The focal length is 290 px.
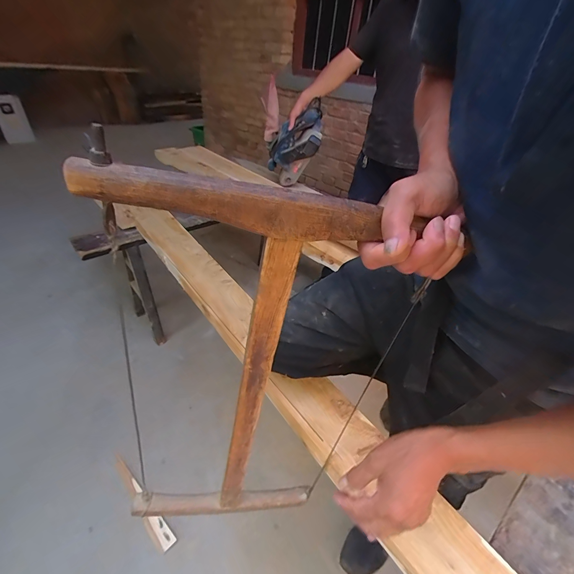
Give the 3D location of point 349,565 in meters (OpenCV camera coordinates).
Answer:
(0.182, 0.803, 0.847)

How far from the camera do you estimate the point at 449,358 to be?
446mm

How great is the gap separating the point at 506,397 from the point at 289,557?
2.766 ft

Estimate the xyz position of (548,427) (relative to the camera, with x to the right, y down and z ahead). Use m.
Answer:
(0.265, 0.142, 0.298)

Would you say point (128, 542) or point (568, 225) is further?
point (128, 542)

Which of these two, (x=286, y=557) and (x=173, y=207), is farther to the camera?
(x=286, y=557)

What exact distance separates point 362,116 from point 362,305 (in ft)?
6.187

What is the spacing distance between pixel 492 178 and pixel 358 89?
2047mm

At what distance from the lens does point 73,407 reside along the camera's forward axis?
4.193ft

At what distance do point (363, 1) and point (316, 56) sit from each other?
428 millimetres

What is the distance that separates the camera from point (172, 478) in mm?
999

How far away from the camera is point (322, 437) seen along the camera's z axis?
1.830 ft

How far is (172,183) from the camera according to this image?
0.219m

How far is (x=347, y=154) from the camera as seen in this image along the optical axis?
7.112 ft

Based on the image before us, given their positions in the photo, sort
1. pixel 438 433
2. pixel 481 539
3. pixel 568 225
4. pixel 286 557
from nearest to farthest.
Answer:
pixel 568 225 < pixel 438 433 < pixel 481 539 < pixel 286 557

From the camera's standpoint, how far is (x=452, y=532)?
1.501 ft

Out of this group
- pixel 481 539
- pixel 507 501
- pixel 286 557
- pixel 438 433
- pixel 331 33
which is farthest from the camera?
pixel 331 33

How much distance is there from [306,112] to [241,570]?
1.727 meters

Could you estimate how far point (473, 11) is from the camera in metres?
0.212

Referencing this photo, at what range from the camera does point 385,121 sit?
1240mm

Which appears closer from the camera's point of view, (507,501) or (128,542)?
(507,501)

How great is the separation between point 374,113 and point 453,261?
1.287m

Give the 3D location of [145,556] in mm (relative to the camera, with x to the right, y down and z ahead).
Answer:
(-408, 776, 845)
